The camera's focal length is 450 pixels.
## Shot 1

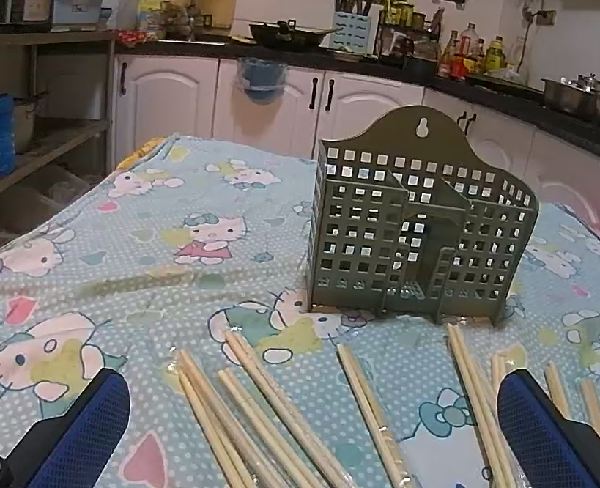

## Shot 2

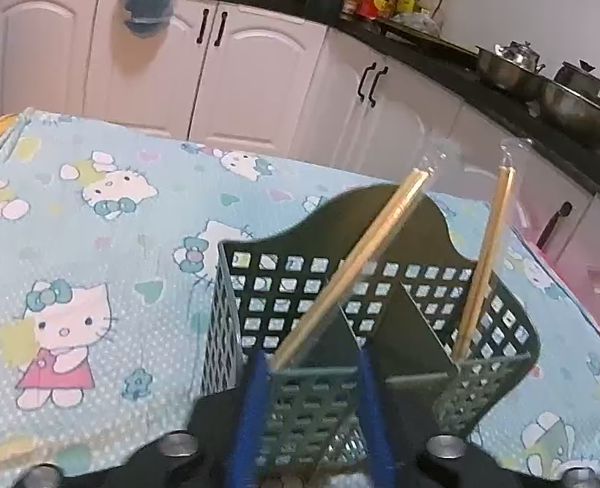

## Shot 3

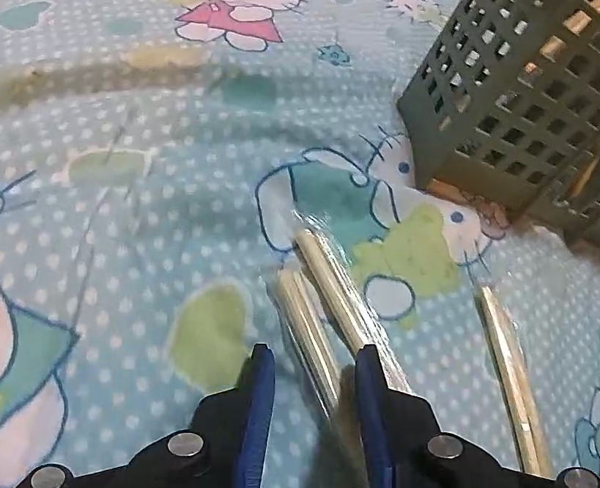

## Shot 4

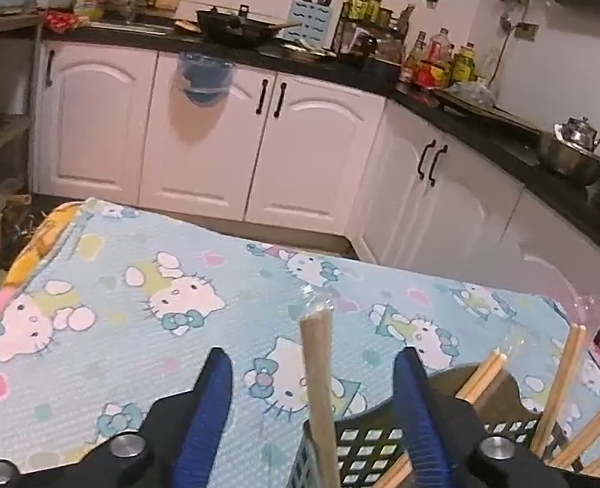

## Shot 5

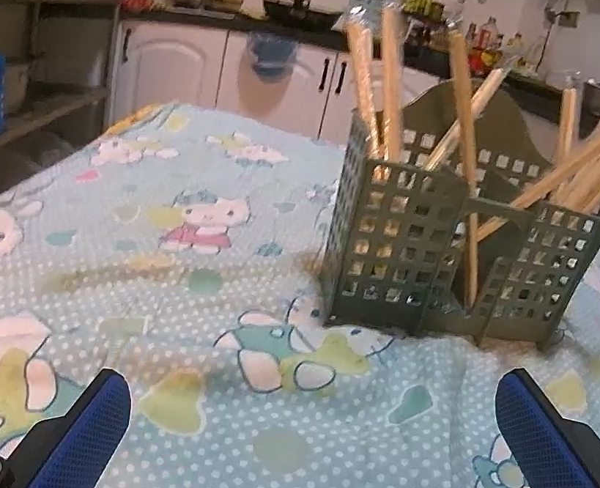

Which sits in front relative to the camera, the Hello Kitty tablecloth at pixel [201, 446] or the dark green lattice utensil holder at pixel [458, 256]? The Hello Kitty tablecloth.
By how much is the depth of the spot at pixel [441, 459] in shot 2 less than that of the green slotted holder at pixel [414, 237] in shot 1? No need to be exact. 275 mm.
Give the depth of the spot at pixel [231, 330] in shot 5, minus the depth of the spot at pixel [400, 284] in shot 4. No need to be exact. -365 mm.
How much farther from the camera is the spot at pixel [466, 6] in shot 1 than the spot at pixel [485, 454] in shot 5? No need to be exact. 1823 mm.
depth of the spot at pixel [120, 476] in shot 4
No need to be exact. 66 mm.
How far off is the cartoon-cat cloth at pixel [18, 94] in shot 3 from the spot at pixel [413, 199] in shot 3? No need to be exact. 156 mm.
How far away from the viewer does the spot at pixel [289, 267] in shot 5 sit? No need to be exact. 322 mm.
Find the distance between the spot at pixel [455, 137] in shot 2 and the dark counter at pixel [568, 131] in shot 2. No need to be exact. 277 mm.
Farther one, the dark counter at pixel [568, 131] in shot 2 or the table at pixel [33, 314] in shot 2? The dark counter.
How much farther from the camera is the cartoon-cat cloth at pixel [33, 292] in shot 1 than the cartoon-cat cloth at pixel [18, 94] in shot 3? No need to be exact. 179 mm.
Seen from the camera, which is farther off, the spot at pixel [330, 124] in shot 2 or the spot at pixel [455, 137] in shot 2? The spot at pixel [330, 124] in shot 2.
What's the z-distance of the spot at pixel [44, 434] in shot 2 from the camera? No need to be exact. 213 mm.
